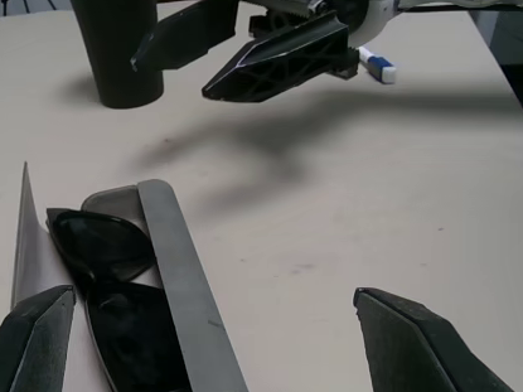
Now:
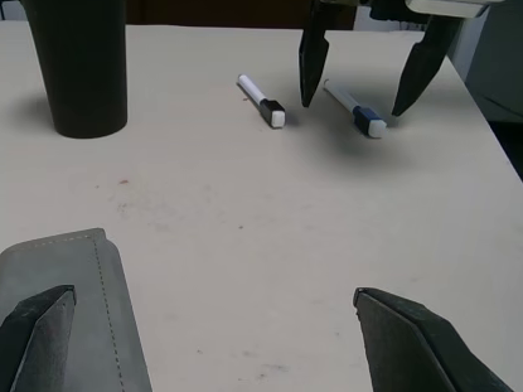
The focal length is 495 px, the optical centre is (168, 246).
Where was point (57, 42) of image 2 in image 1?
[99, 25]
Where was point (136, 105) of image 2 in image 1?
[171, 76]
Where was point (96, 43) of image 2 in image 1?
[133, 23]
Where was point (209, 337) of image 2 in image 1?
[248, 251]
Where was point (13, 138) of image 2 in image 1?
[65, 114]
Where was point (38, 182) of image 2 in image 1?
[93, 148]
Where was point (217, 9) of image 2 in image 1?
out of view
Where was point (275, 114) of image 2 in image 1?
hidden
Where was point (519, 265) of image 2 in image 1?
[512, 178]
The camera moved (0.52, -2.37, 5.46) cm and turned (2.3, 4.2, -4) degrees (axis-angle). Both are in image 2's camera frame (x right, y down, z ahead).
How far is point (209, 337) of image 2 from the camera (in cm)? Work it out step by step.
In image 1: (248, 251)
Lens distortion: small
With the camera's turn undone = (248, 251) rotated by (-2.3, -4.2, 4) degrees = (210, 275)
Parallax in y = 275 - 337 = -62 px
Pixels from centre = 275 - 246 = 29 px
Depth = (focal length * move down - pixels from centre * move ahead) / parallax = (495 * (-2.37) - 29 * 5.46) / (-62) = (-1173.15 - 158.34) / (-62) = -1331.49 / (-62) = 21.5 cm
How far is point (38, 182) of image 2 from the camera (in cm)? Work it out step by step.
In image 1: (93, 148)
Lens distortion: small
With the camera's turn undone = (93, 148) rotated by (-2.3, -4.2, 4) degrees = (63, 161)
Parallax in x = 63 - 38 = 25 px
Pixels from centre = 63 - 168 = -105 px
Depth = (focal length * move right - pixels from centre * move ahead) / parallax = (495 * 0.52 - (-105) * 5.46) / 25 = (257.4 - (-573.3)) / 25 = 830.7 / 25 = 33.2 cm
